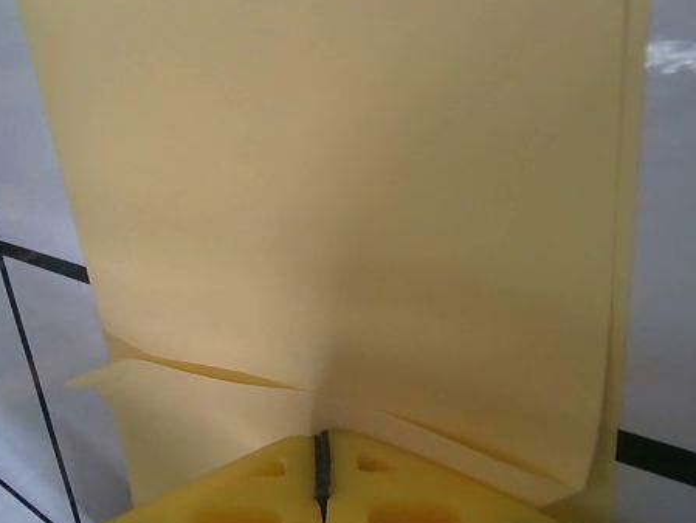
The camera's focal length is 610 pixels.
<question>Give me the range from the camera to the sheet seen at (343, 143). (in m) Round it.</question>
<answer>It's roughly 0.07 metres from the lens.</answer>
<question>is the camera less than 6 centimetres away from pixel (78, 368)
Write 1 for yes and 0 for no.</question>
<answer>0</answer>
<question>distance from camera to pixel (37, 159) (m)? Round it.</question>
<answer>0.12 metres, roughly.</answer>
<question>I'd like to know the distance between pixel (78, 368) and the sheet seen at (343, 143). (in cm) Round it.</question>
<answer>Just about 10 centimetres.</answer>
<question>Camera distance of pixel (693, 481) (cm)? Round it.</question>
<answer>It's about 6 centimetres away.</answer>
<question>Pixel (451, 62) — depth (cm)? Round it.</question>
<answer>About 6 centimetres from the camera.</answer>
